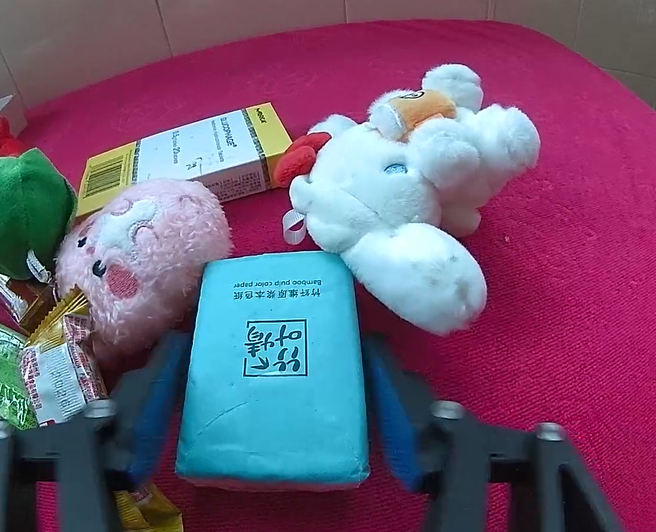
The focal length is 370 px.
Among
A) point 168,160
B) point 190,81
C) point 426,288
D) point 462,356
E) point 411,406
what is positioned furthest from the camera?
point 190,81

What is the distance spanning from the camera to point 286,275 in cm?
11.5

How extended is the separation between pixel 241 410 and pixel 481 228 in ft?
0.432

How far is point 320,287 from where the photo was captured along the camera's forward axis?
0.370 feet

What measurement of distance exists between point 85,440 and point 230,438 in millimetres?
36

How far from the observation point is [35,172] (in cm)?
10.3

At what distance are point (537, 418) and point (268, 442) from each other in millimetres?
95

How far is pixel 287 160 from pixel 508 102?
0.198 m

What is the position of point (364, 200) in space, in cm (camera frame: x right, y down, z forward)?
(1.2, -2.1, 11.8)

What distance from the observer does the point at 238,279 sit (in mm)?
114

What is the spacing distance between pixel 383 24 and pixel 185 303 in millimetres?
378

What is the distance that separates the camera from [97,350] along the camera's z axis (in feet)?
0.344

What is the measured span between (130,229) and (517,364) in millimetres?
148

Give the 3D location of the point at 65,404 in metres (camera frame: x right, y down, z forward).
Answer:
(-0.076, 0.043, 0.084)

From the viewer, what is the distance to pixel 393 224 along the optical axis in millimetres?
116

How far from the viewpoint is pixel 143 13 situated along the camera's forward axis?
277 millimetres

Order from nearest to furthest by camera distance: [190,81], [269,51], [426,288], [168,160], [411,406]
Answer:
[411,406] → [426,288] → [168,160] → [190,81] → [269,51]

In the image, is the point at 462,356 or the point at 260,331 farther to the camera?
the point at 462,356

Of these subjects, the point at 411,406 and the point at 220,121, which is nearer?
the point at 411,406

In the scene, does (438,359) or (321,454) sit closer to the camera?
(321,454)

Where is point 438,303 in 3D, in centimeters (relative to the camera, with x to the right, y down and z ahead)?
(3.2, 1.1, 10.2)

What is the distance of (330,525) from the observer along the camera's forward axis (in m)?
0.094

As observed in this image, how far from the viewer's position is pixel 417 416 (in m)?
0.077
